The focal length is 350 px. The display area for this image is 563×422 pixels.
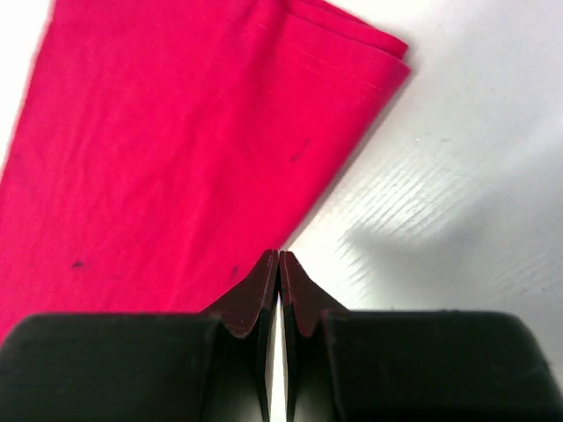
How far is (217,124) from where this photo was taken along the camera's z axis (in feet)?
0.740

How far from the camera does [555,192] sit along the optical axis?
5.44 inches

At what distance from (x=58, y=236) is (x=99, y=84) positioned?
150mm

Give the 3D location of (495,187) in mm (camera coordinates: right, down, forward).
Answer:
(94, -10, 149)

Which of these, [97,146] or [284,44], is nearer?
[284,44]

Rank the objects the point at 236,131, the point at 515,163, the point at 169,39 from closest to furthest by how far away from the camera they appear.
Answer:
the point at 515,163
the point at 236,131
the point at 169,39

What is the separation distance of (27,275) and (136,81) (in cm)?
24.9

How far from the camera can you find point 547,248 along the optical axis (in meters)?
0.140

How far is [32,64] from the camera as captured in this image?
1.139 feet

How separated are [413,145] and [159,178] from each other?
0.177 m

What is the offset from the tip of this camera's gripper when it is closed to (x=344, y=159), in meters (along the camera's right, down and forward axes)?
(0.037, -0.045, 0.034)

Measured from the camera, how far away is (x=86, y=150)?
30.2cm

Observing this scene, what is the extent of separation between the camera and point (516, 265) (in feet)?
0.478

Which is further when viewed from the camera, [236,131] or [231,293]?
[236,131]

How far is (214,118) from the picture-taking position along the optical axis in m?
0.227

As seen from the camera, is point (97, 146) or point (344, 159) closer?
point (344, 159)

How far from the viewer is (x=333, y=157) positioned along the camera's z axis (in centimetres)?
18.5

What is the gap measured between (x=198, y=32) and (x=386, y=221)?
0.176 metres

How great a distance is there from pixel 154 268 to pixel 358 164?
0.171m

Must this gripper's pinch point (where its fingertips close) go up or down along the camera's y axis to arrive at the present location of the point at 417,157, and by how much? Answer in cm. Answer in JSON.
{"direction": "up", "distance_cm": 4.4}

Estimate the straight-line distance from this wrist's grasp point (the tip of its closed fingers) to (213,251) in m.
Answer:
0.091

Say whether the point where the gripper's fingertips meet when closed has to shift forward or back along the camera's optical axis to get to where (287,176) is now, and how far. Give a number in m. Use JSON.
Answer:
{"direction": "forward", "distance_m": 0.051}

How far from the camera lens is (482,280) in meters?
0.152

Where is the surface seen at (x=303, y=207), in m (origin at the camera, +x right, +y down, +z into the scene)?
(0.013, -0.001, 0.196)

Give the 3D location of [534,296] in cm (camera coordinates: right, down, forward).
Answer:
(10.6, 3.6, 14.3)

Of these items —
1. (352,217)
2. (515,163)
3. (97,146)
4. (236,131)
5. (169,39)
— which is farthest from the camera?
(97,146)

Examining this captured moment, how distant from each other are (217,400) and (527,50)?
0.568 feet
